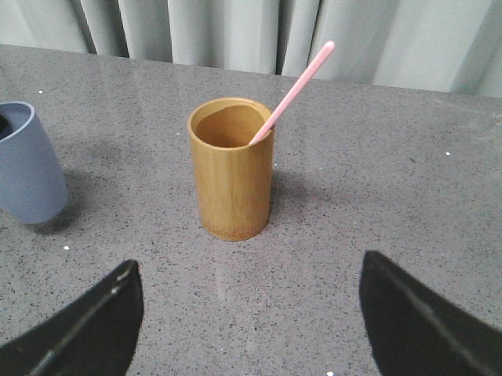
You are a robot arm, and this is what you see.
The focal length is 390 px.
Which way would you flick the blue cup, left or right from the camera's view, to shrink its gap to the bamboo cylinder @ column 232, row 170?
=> right
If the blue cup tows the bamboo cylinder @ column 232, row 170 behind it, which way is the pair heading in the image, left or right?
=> left
